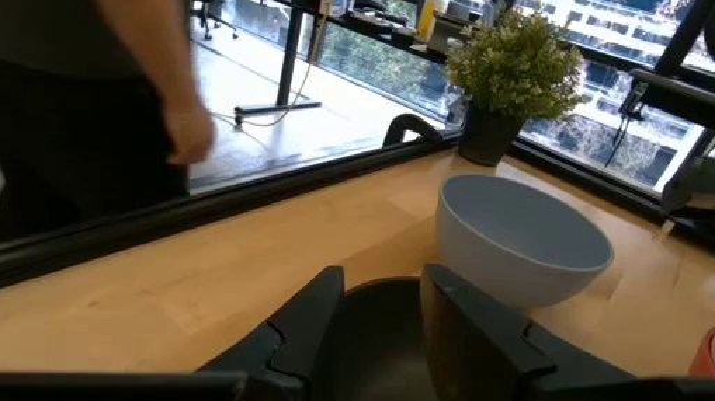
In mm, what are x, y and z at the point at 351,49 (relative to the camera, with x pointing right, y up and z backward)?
(-49, 1193, -3615)

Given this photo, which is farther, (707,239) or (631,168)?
(631,168)

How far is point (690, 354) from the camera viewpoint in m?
0.41

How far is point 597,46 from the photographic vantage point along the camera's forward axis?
2.87 m

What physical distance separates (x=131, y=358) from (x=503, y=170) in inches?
23.53

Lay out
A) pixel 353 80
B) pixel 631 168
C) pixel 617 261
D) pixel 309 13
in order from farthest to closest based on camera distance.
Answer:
pixel 353 80 > pixel 631 168 > pixel 309 13 > pixel 617 261

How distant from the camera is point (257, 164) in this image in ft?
7.83

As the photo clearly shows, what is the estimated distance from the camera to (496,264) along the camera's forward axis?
1.140 feet

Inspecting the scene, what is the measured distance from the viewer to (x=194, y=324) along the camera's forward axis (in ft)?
0.97

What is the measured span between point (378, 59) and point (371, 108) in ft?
1.24

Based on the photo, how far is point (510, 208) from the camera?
0.47 meters

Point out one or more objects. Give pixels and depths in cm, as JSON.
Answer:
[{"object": "light blue bowl", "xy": [519, 239], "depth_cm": 46.8}]

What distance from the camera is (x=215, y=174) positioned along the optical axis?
2185mm

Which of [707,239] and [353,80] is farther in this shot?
[353,80]

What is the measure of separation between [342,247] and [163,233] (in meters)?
0.15

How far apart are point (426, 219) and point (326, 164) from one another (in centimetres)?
13.0

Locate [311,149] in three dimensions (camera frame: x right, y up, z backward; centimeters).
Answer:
(-28.1, 30.6, -272.5)

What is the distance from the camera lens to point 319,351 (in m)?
0.07
